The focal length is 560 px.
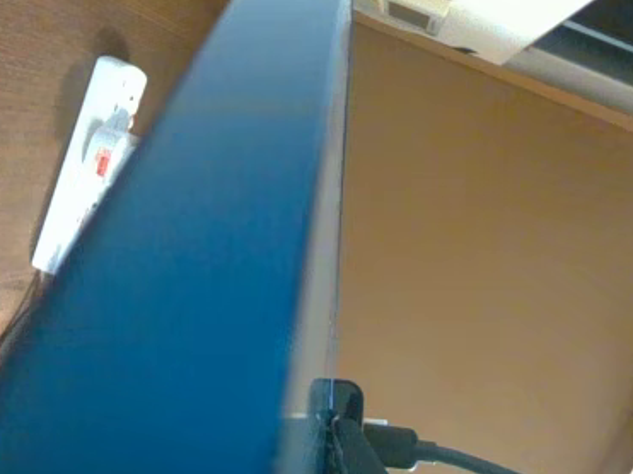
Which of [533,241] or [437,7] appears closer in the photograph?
[437,7]

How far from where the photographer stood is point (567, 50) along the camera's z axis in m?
0.783

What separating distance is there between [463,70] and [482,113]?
0.228ft

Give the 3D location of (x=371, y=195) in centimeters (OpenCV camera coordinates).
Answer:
(8.3, -6.4, 86.1)

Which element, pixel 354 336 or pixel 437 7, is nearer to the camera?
pixel 437 7

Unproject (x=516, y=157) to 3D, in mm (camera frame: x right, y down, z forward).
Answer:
(298, -118, 838)

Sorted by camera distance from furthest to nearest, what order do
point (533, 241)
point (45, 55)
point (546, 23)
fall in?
point (533, 241)
point (546, 23)
point (45, 55)

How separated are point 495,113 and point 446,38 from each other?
0.143 m

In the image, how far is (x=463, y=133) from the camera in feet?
2.770

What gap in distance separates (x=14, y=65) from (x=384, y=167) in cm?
57.2

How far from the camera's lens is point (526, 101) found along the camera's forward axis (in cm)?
83.2

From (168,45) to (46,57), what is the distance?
20.1cm

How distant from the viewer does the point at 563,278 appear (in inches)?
33.13

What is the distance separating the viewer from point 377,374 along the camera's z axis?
2.874 feet

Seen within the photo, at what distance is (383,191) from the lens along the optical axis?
0.859 metres

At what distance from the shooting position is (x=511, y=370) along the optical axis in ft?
2.814

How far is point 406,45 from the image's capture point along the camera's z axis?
0.845 m

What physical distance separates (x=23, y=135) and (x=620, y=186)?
2.574 ft

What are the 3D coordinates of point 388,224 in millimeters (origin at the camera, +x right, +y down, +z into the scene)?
(110, -19, 861)

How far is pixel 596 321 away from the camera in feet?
2.761

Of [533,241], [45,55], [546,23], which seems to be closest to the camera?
[45,55]

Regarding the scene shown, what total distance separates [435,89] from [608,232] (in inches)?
13.14
